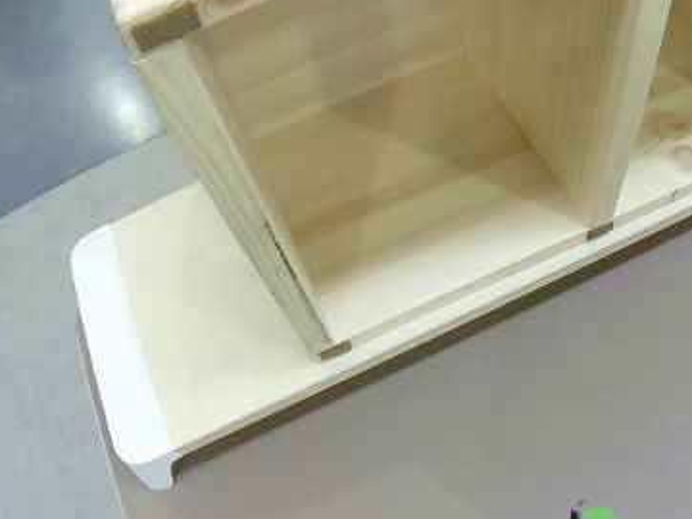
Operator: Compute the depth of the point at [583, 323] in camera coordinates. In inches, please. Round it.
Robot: I'd estimate 19 in.
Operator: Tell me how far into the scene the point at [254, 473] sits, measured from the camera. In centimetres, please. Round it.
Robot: That's 47 cm.
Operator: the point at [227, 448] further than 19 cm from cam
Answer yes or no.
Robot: yes
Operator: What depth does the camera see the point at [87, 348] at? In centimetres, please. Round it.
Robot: About 50 cm.
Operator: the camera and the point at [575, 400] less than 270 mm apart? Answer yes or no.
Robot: no
